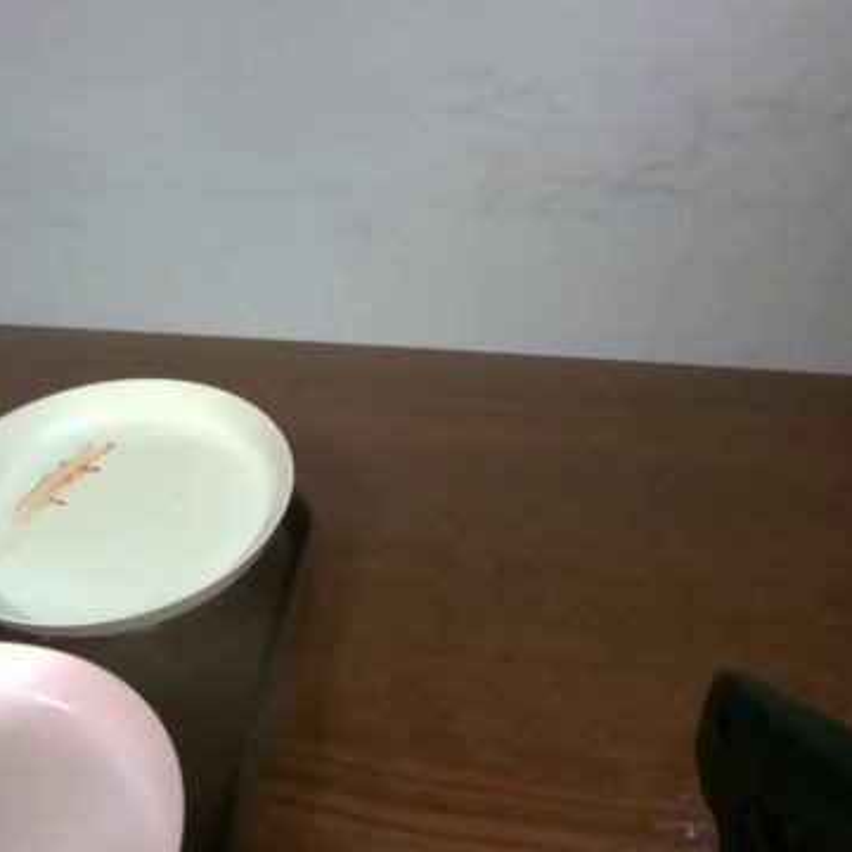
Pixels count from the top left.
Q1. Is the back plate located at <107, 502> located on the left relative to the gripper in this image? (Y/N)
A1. Y

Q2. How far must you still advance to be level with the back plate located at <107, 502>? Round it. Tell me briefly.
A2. The back plate located at <107, 502> is 11 in ahead.

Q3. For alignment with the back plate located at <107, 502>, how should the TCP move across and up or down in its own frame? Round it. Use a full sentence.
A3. Move the gripper 5 in to the left and 5 in down.

